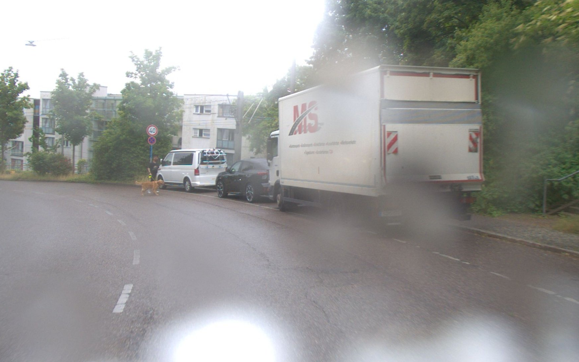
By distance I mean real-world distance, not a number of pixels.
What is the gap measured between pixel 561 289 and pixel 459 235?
14.8 feet

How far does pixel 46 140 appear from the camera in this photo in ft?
247

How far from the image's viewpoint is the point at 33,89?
1613 inches

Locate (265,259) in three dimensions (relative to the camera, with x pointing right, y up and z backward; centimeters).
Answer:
(-40, -123, -885)

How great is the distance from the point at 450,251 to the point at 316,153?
5220 mm

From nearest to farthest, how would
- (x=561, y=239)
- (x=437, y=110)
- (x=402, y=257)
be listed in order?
(x=402, y=257)
(x=561, y=239)
(x=437, y=110)

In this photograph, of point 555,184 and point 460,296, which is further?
point 555,184

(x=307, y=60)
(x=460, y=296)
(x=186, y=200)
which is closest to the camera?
(x=460, y=296)

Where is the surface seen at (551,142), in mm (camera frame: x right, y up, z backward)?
(7745, 1084, -15822)

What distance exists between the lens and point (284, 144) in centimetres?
1623

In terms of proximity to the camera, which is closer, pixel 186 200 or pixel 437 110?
pixel 437 110

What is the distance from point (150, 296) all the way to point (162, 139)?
2521 centimetres

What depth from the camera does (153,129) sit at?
2972 cm

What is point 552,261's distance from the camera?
844cm

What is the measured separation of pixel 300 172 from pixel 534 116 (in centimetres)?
742

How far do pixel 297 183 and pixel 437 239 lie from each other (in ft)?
17.6

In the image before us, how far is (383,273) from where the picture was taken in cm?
771

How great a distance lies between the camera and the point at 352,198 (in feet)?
42.1

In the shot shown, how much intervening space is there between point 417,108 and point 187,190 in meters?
16.3

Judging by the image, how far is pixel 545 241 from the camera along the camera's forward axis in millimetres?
9947

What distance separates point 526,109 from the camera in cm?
1614

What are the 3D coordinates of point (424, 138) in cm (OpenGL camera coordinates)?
(280, 84, -1110)

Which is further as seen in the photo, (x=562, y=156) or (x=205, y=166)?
(x=205, y=166)
